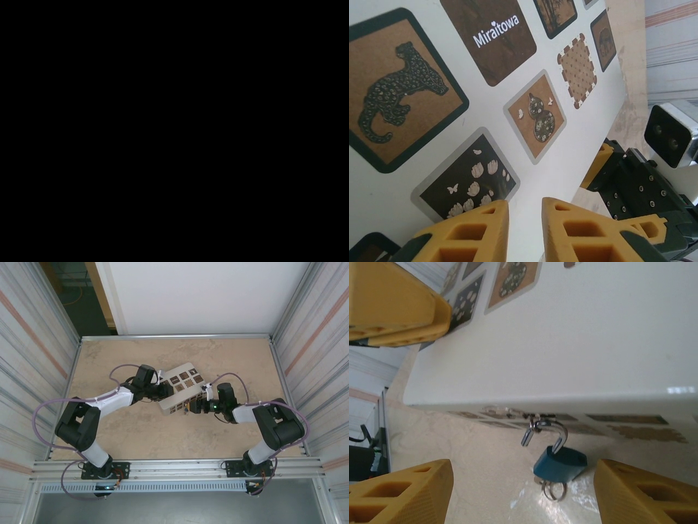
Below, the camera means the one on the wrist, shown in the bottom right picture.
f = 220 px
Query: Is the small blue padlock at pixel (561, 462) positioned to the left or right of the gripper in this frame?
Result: Right!
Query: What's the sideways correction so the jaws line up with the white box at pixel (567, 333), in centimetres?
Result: From here, 1.3cm to the right.
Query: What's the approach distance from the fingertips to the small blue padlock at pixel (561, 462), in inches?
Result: 0.7in ahead.
